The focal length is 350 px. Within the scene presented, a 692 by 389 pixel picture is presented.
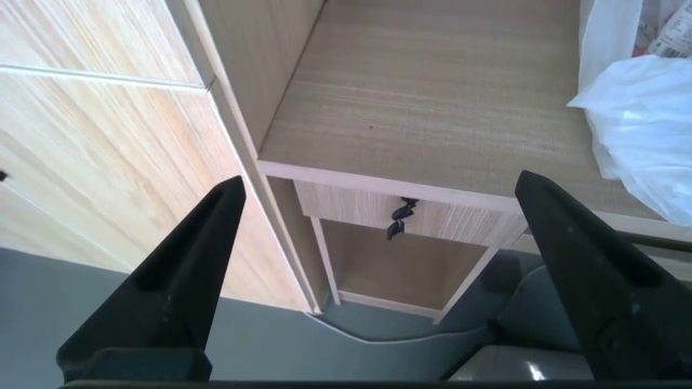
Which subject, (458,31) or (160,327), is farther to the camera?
(458,31)

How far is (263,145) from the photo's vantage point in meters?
0.381

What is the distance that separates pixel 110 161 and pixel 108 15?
21.5 centimetres

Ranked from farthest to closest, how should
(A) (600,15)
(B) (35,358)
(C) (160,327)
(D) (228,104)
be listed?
1. (B) (35,358)
2. (A) (600,15)
3. (D) (228,104)
4. (C) (160,327)

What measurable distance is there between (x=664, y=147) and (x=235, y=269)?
2.116 ft

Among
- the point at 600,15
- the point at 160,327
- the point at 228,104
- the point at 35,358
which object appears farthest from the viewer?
the point at 35,358

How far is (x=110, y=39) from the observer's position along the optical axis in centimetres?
25.3

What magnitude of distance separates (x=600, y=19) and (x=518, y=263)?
75.3 cm

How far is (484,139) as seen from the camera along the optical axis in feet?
1.225

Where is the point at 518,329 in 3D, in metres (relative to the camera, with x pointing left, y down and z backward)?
(-0.438, 0.323, -0.891)

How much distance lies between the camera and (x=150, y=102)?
30.3 centimetres

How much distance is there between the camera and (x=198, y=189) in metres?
0.423

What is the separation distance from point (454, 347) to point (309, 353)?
1.192 feet

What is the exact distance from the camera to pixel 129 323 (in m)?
0.073

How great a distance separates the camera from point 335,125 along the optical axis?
39.1 centimetres

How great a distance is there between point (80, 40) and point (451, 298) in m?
0.689

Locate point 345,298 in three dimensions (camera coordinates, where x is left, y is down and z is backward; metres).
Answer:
(0.000, 0.249, -0.905)

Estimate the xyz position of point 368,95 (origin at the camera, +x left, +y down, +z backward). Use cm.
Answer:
(-2.7, -12.4, -41.4)

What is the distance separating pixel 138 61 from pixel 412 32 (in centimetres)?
34.6

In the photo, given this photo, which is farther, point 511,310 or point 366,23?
point 511,310

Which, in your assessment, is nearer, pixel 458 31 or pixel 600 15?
pixel 600 15

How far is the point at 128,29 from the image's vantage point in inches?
9.55

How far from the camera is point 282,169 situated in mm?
376
